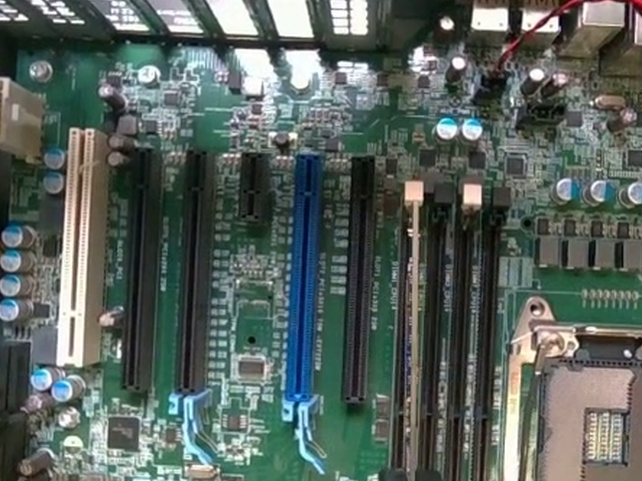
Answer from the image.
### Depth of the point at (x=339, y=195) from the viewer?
About 21.9 cm

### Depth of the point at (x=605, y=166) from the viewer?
About 21.1 cm

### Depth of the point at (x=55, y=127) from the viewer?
About 22.8 cm

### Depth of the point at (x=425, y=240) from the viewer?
About 21.3 cm

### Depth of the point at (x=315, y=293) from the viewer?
About 21.3 cm

